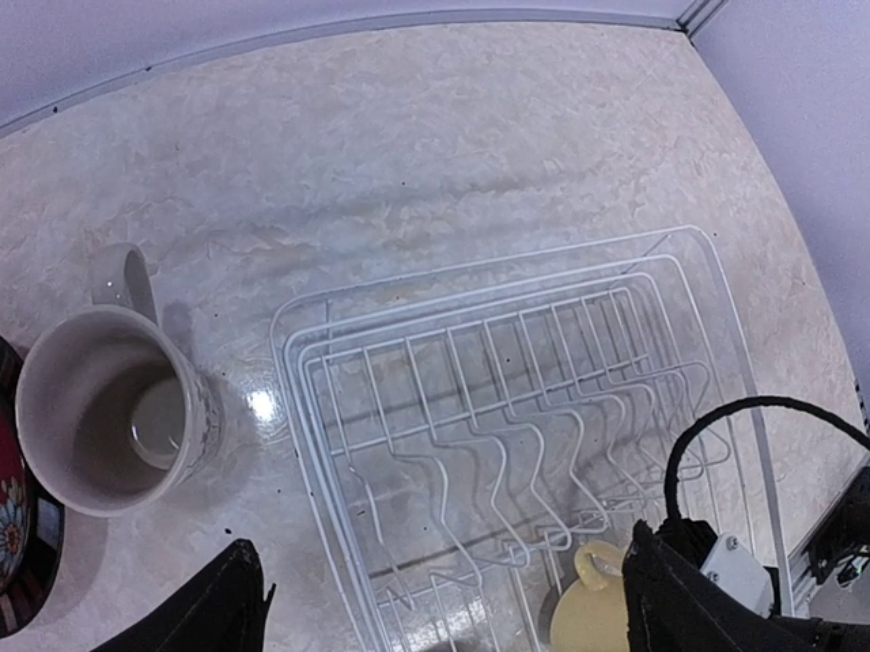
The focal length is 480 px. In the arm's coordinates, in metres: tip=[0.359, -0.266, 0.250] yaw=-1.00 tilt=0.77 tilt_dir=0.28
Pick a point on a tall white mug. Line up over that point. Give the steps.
Tall white mug: at (116, 408)
Going straight down, the gripper lands at: (349, 491)
Error right in the picture ~ -0.159 m
Error up in the picture ~ 0.047 m
Picture right, in the arm's axes = (cos(yaw), sin(yaw)) = (cos(-1.00), sin(-1.00)) = (0.540, -0.841)
Picture up, in the arm's axes = (-sin(yaw), cos(yaw)) = (0.841, 0.540)
Move = error right * picture right + error up * picture up = -0.159 * (0.540, -0.841) + 0.047 * (0.841, 0.540) = (-0.046, 0.159) m
Goal = tip + move = (0.359, -0.266) + (-0.046, 0.159) = (0.313, -0.107) m
Length of the move = sqrt((-0.046)**2 + 0.159**2) = 0.166 m
Lined up already (within 0.02 m)? 0.166 >= 0.02, so no
